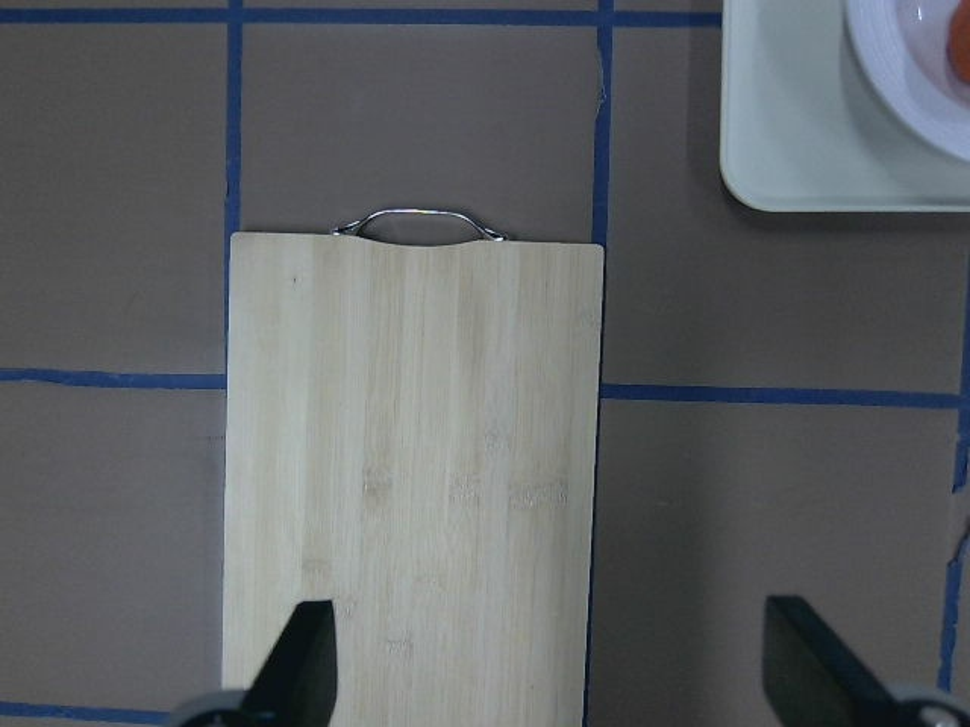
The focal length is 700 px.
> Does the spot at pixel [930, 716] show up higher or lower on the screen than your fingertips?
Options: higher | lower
lower
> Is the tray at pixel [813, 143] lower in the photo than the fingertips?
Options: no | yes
no
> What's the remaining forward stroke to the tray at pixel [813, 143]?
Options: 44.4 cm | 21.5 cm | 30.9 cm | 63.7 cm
30.9 cm
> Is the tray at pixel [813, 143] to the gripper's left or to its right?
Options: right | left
right
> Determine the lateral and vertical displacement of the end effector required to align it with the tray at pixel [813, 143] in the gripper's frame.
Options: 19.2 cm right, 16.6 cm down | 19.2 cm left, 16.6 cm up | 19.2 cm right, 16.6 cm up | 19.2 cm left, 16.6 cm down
19.2 cm right, 16.6 cm up
